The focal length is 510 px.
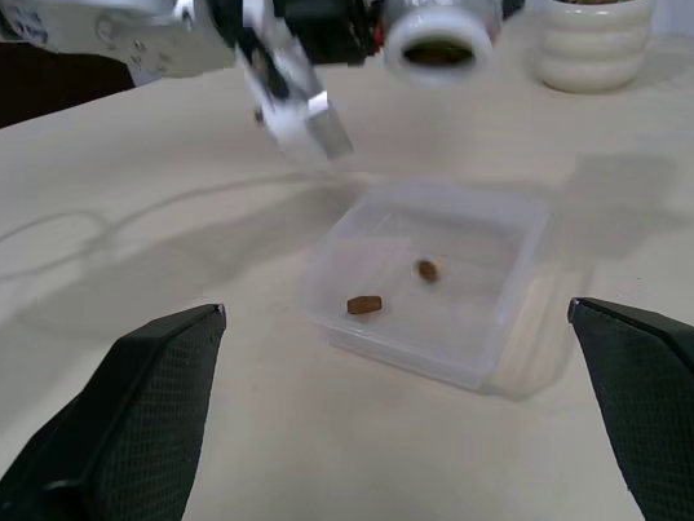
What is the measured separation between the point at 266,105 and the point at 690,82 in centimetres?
48.0

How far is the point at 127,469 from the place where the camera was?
62 mm

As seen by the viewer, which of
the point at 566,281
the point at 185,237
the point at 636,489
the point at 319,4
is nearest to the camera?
the point at 636,489

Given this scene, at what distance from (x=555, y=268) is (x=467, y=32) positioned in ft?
0.51

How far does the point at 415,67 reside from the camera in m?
0.23

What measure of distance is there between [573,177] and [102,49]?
0.32 meters

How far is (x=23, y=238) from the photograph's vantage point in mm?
411

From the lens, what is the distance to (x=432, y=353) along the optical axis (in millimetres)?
256

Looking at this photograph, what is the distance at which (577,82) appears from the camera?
1.655ft

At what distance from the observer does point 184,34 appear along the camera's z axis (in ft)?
0.82

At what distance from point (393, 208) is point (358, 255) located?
5.7 cm

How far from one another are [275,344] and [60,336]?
0.14 meters

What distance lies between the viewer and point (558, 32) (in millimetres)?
499

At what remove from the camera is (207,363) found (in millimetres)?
94

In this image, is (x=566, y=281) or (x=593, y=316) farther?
(x=566, y=281)

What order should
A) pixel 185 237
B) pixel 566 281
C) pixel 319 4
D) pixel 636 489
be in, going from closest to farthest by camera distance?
1. pixel 636 489
2. pixel 319 4
3. pixel 566 281
4. pixel 185 237

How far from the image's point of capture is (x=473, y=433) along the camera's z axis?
219mm

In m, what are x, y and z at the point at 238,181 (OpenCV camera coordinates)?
(-0.093, -0.067, 0.440)

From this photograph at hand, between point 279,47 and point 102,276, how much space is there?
0.744ft

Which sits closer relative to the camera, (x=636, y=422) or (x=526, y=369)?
(x=636, y=422)

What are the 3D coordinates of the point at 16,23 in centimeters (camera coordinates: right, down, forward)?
(-16.8, -12.0, 26.4)

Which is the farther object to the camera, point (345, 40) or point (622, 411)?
point (345, 40)

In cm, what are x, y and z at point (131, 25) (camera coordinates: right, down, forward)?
(-10.5, -11.4, 25.1)
